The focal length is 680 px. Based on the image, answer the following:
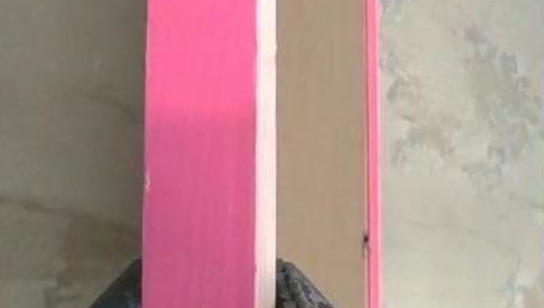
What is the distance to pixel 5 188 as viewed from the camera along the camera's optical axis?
0.959 feet

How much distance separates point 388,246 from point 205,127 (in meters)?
0.370

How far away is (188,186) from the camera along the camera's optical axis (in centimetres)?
10.0

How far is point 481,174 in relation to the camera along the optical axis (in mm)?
531

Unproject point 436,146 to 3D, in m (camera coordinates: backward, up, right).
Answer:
(-0.496, 0.006, 0.118)

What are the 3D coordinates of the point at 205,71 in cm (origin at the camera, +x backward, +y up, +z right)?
(-10.1, 1.2, -1.0)

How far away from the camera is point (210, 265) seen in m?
0.099

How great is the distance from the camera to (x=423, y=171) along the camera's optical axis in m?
0.485

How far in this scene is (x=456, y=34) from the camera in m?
0.522

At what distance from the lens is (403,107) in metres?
0.476

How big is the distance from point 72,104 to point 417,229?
266 mm

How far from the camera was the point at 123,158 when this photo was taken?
33.1cm

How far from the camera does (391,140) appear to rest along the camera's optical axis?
1.526 feet

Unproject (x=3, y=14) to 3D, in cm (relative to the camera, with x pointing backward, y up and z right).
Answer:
(-29.7, 6.3, -12.1)
